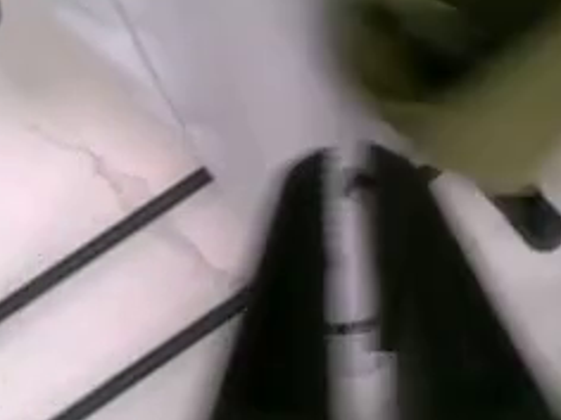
the spot at pixel (39, 335) camera distance: 82 centimeters.
the spot at pixel (236, 245) distance from lens: 83 centimeters.
the spot at pixel (158, 416) ↔ the spot at pixel (98, 274) distance: 17 centimeters.
the spot at pixel (110, 164) z-depth: 88 centimeters.
camera range to the spot at pixel (98, 274): 83 centimeters.
distance camera to the spot at pixel (227, 228): 83 centimeters.
the spot at pixel (519, 233) distance from viewpoint: 79 centimeters.
